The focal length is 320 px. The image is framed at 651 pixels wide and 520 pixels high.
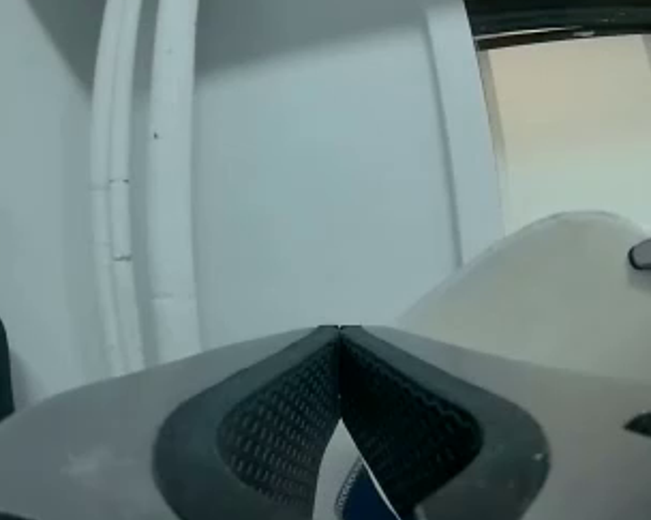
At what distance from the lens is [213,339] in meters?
0.832

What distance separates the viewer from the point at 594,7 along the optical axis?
2.100 ft

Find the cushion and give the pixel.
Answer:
(583, 298)

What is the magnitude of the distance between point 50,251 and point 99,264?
0.947ft

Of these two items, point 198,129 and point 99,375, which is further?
point 99,375

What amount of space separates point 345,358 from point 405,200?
59.4cm

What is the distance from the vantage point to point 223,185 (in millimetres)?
756

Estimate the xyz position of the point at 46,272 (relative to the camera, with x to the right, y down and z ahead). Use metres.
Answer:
(-0.728, 0.075, 0.722)

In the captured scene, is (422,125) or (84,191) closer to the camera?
(422,125)

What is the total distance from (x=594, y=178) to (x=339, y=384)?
44.75 inches

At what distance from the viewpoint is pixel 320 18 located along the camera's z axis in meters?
0.630

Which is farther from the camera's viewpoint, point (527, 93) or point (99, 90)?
point (527, 93)

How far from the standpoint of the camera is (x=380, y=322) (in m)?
0.718

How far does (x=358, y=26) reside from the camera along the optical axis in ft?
2.015

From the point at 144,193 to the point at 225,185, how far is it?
0.213 meters

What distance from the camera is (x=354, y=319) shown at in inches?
28.80

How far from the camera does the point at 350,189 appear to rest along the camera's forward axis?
0.687m

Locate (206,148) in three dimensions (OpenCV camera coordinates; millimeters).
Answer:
(-303, -269, 754)
